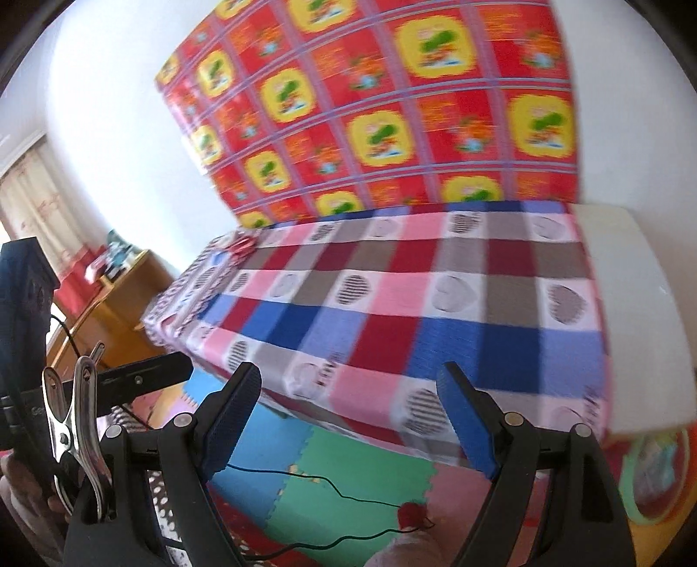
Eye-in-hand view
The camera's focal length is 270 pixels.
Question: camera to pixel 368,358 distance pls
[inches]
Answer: 11.9 inches

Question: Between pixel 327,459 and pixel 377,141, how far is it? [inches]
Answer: 42.8 inches

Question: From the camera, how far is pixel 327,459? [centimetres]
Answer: 92.8 centimetres

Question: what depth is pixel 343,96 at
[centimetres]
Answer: 39.2 centimetres

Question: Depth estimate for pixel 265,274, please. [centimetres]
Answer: 54.2 centimetres

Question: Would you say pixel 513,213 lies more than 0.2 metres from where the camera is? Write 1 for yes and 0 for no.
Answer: 1

